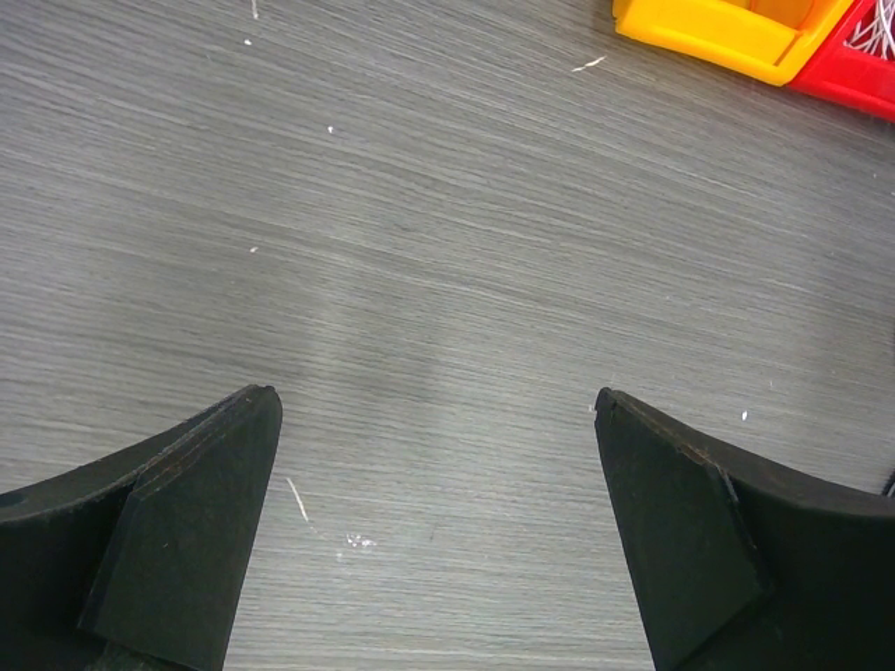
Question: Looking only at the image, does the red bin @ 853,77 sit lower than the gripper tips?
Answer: no

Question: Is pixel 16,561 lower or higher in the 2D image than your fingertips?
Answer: lower

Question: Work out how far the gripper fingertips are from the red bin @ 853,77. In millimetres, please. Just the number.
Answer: 352

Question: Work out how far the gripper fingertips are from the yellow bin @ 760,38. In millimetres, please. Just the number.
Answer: 303

